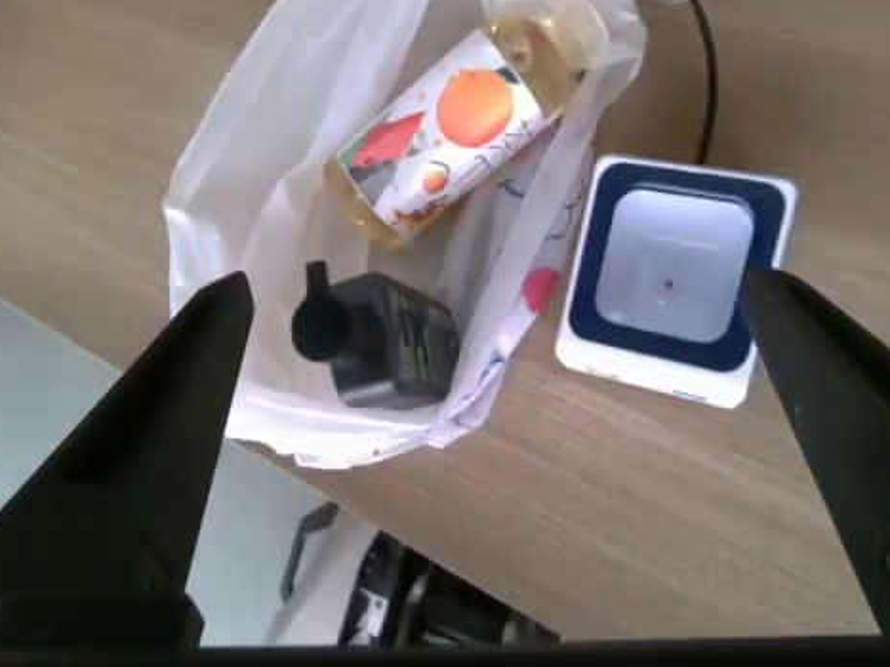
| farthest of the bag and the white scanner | the bag |
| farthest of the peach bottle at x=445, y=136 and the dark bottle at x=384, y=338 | the peach bottle |
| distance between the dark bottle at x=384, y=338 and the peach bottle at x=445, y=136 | 12 cm |
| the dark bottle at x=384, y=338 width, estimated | 6 cm |
